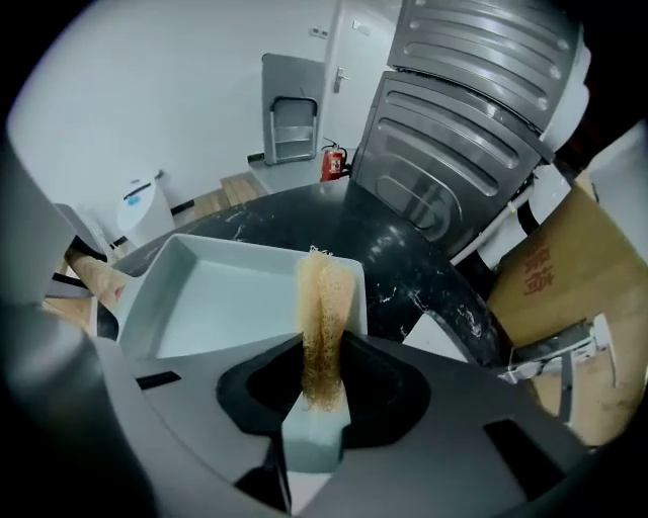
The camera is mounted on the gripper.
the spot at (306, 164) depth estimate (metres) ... 1.6
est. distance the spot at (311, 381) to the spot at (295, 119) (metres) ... 1.9
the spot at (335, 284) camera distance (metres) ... 0.1
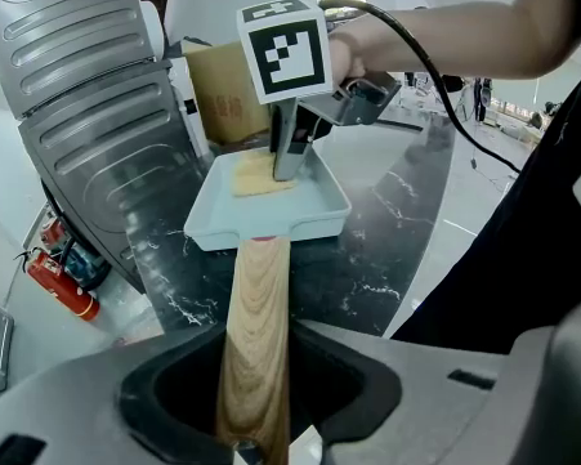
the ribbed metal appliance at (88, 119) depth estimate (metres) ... 0.3
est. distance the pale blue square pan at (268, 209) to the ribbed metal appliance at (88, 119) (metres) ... 0.6
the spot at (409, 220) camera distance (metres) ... 0.2
